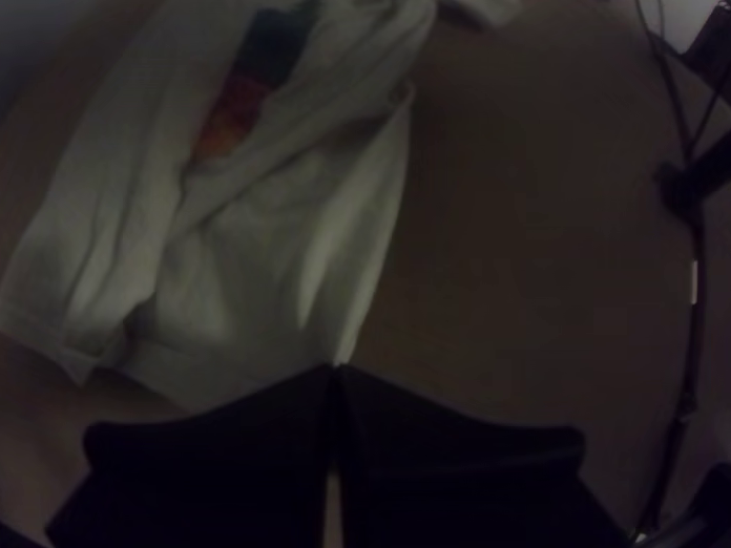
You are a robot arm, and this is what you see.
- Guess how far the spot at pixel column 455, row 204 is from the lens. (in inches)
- Close to 8.1 inches.
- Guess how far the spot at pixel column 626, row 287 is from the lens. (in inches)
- Close to 7.4 inches.
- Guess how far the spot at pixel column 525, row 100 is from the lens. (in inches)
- Close to 9.0 inches.
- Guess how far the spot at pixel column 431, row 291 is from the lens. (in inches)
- Close to 7.5 inches.
